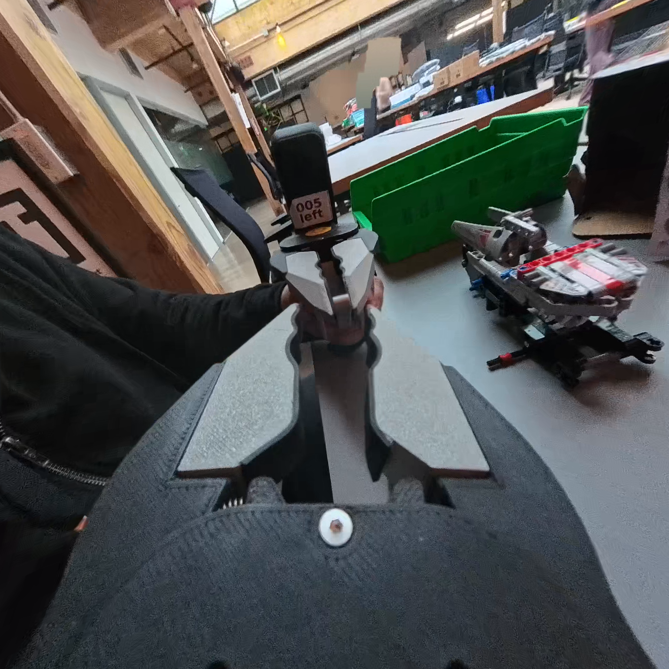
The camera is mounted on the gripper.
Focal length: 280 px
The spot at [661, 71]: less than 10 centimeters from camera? no
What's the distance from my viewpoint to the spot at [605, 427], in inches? 6.6
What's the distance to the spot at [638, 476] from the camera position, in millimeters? 146
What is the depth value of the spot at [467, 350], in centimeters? 25.3
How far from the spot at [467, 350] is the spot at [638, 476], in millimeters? 128
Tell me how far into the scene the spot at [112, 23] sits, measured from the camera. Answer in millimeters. 3681
